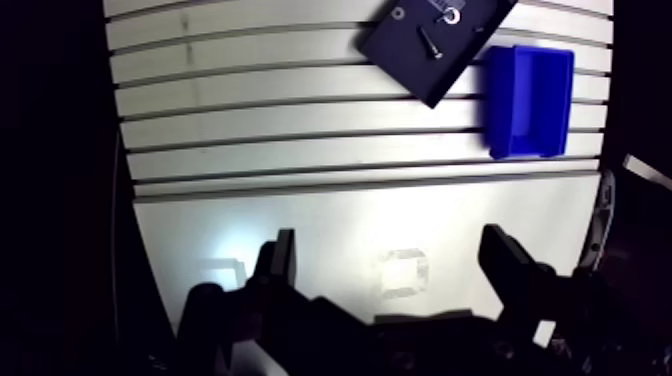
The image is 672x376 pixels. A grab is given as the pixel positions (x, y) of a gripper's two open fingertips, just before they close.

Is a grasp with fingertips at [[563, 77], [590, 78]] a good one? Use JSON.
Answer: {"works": false, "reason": "finger_hits_object"}

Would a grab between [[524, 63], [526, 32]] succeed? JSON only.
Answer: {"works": true}

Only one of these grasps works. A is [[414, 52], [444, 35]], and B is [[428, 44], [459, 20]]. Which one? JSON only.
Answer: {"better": "A", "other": "finger_hits_object"}

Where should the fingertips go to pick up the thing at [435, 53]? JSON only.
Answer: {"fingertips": [[417, 48], [438, 36]]}

